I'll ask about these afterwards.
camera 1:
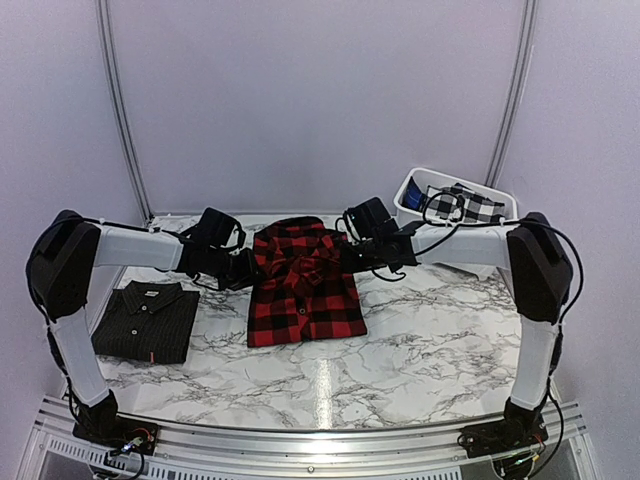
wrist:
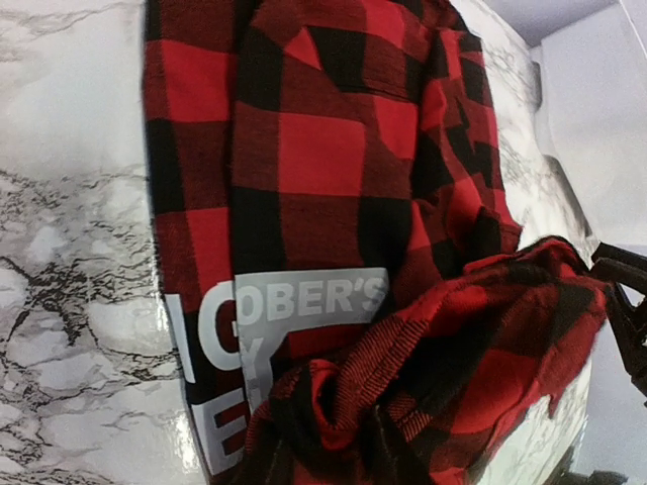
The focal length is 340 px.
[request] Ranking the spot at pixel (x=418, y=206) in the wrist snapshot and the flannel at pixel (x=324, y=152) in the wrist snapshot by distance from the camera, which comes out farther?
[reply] the spot at pixel (x=418, y=206) in the wrist snapshot
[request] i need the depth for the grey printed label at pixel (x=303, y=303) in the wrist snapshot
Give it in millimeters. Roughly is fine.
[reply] 147 mm
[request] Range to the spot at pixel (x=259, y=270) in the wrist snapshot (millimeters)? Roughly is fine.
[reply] 134 mm
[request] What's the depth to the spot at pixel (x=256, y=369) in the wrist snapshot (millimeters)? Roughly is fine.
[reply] 133 mm
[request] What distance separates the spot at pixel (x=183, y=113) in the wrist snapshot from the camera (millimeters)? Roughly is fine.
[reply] 121 mm
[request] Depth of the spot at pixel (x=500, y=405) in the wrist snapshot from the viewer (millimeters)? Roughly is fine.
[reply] 127 mm
